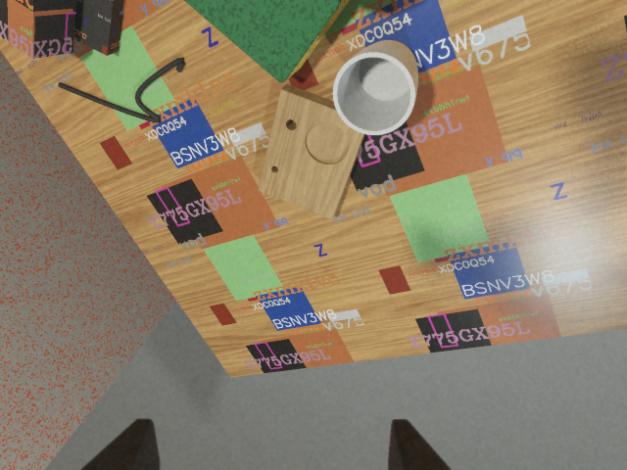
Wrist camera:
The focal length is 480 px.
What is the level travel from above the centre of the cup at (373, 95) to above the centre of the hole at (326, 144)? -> About 71 millimetres
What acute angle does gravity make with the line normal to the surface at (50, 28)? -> About 78 deg
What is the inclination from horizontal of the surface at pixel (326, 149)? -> About 0 deg
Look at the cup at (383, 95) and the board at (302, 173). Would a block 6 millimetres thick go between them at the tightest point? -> Yes
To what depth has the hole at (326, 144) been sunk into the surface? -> About 3 millimetres
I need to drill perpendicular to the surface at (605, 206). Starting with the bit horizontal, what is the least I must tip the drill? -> About 90 deg
